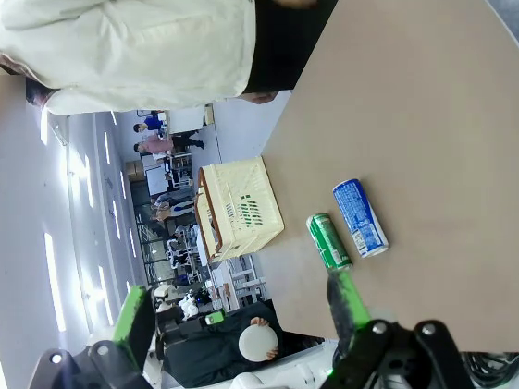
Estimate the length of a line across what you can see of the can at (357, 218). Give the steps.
Physical size ≈ 5.2 cm
Opposite edges: (346, 224), (373, 211)
Size in the image = √((373 - 346)² + (224 - 211)²) = 30 px
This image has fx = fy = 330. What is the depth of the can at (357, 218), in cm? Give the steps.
Depth = focal length × physical size / size in the image = 330 × 5.2 / 30 = 57.2 cm
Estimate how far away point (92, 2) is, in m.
0.510
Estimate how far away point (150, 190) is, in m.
4.996
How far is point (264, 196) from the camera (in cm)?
101.8
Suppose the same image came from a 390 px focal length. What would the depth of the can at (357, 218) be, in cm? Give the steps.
Depth = focal length × physical size / size in the image = 390 × 5.2 / 30 = 67.6 cm
